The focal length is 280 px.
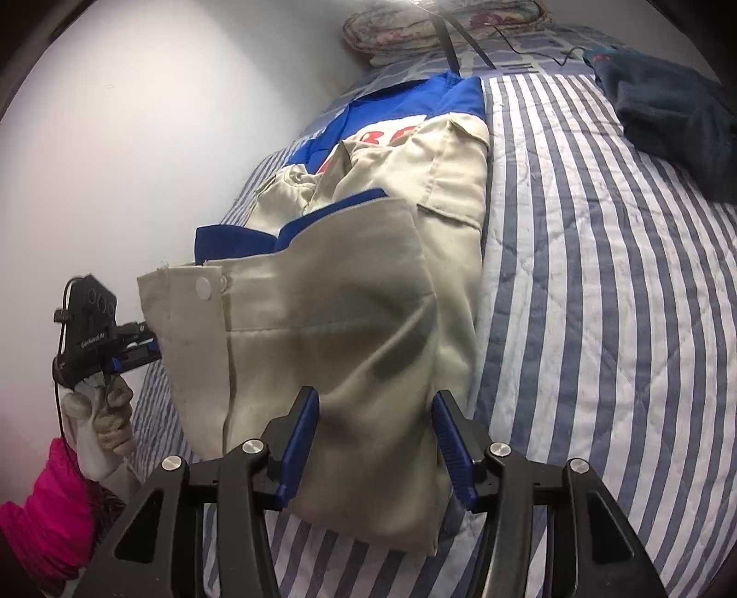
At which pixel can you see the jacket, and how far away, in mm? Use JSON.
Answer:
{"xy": [359, 294], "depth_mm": 125}

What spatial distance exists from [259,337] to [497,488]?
5.13 inches

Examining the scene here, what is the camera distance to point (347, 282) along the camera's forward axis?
12.6 cm

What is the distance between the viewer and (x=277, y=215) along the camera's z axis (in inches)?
11.68

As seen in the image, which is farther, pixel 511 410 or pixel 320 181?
pixel 320 181

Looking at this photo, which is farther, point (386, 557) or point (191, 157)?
point (191, 157)

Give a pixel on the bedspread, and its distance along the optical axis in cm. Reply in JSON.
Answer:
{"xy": [599, 275], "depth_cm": 12.7}

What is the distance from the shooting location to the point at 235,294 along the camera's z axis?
0.147 meters

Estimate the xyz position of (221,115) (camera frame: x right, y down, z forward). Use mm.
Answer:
(-335, -458, 455)

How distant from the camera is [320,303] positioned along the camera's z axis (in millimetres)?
133

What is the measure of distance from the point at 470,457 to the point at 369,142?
34.3 centimetres

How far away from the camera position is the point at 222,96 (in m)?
0.439

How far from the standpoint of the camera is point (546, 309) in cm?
13.9

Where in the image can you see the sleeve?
[46,501]

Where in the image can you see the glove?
[92, 436]

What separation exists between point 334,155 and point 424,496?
0.967 feet

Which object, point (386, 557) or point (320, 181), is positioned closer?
point (386, 557)

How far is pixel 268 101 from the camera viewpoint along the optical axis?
0.537m

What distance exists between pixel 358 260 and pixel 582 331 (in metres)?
0.125

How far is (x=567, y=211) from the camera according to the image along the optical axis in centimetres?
15.6

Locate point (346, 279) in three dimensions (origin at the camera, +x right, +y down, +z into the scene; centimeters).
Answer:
(-1.0, -1.7, 12.6)
